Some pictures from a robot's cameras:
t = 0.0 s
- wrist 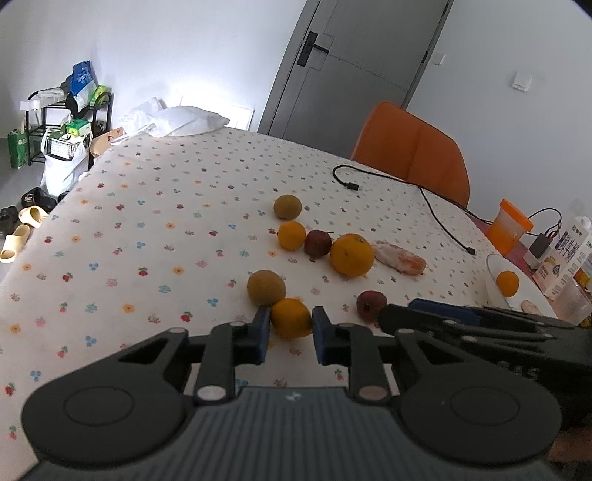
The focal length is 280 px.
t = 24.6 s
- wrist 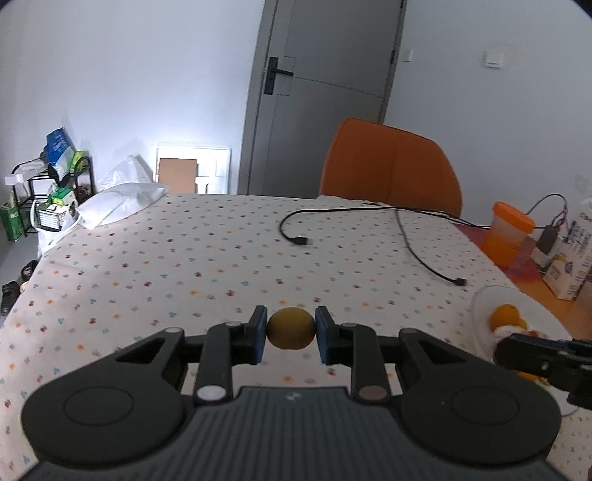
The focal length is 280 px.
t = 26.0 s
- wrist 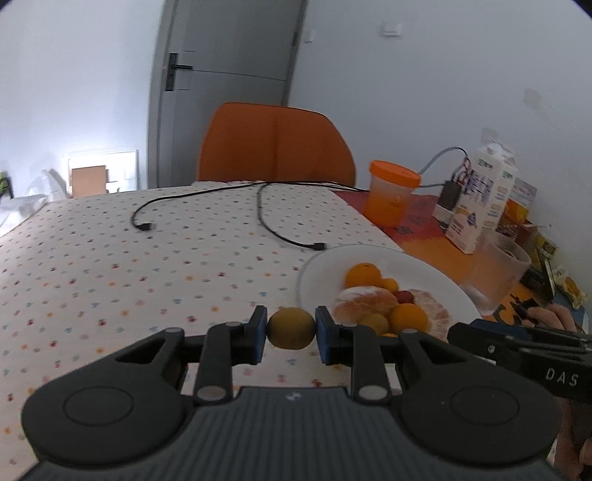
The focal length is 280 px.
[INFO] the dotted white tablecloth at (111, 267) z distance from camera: 27.2 centimetres
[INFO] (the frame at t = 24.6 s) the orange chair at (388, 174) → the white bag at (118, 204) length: 70.2 centimetres
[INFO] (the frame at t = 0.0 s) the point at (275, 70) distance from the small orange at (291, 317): 167.8 centimetres
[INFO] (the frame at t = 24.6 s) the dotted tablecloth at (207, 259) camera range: 31.5 centimetres
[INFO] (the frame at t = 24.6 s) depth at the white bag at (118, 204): 33.9 centimetres
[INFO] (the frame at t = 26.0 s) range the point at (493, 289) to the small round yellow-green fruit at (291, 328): 31.4 centimetres
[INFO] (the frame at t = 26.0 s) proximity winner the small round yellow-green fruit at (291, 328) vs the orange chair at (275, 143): the small round yellow-green fruit
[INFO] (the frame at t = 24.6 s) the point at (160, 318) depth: 22.7 centimetres
